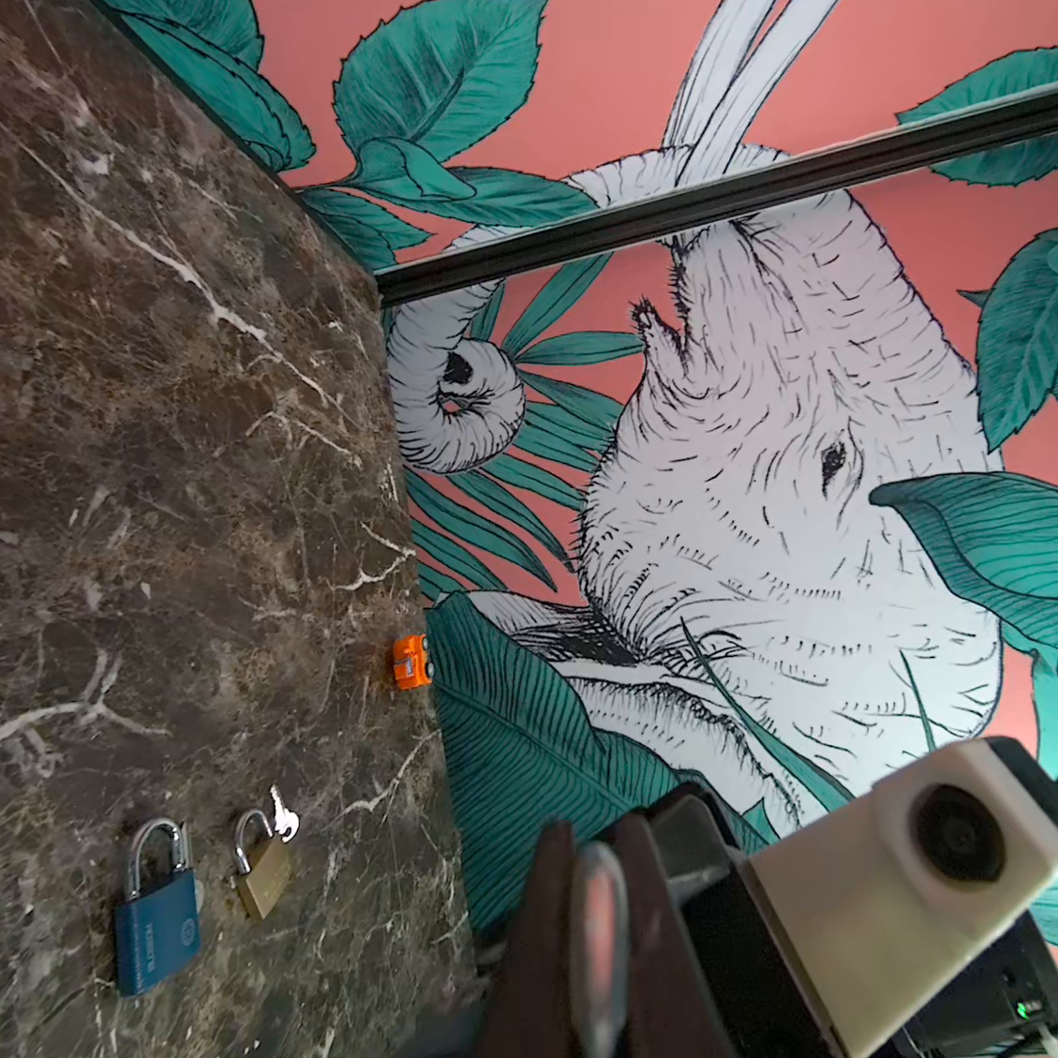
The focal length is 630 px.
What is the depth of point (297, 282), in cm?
54.3
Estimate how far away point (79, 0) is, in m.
0.357
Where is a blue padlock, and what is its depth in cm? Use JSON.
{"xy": [156, 916], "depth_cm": 28.1}
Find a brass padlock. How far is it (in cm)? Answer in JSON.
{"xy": [263, 870], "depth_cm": 35.8}
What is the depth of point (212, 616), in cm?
37.0
